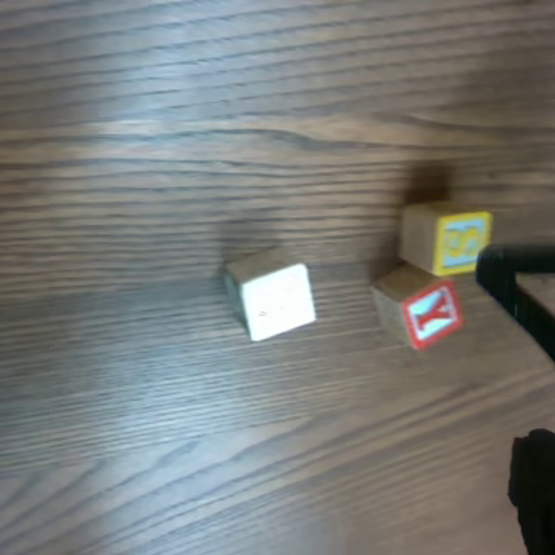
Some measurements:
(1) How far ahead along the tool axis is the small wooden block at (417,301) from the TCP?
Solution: For the fingertips to be even with the small wooden block at (417,301), the arm must advance 14.4 cm.
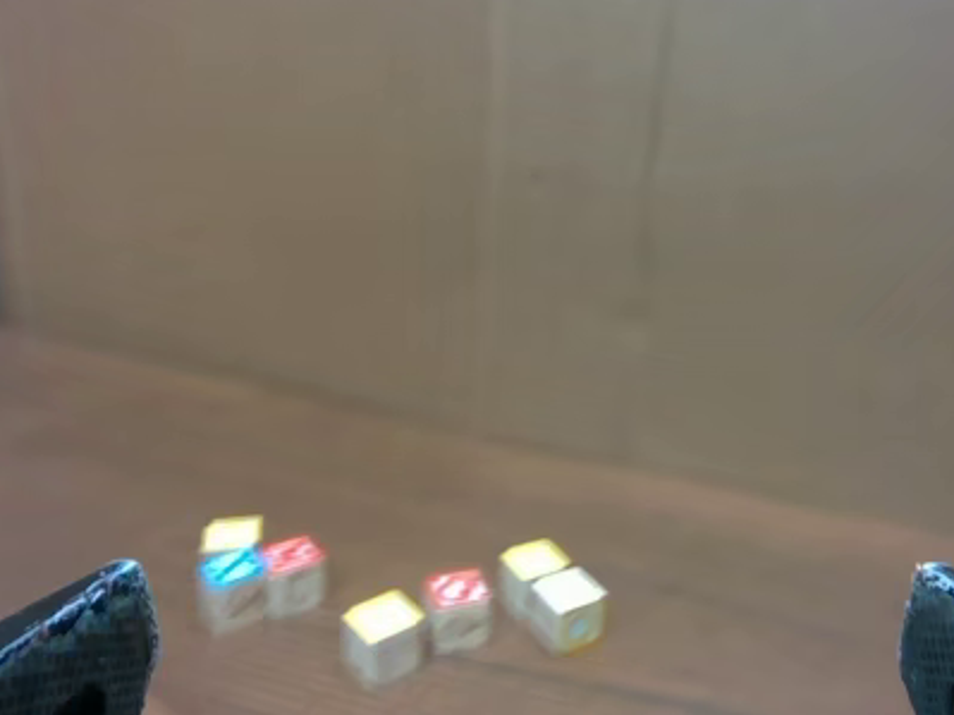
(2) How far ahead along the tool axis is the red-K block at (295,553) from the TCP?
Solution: For the fingertips to be even with the red-K block at (295,553), the arm must advance 28.5 cm.
